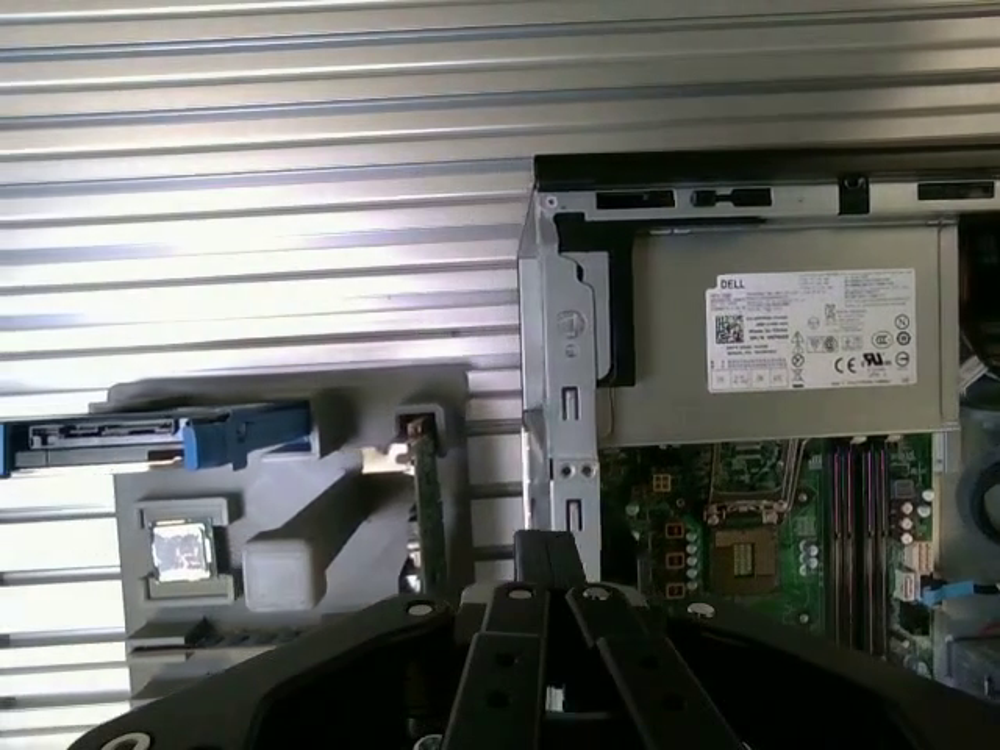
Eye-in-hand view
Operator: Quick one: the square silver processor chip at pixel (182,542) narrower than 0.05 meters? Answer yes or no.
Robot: yes
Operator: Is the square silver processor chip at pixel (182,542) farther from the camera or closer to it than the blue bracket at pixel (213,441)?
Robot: farther
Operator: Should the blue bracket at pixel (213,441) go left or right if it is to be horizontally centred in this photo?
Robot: right
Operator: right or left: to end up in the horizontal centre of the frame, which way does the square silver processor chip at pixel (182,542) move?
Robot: right
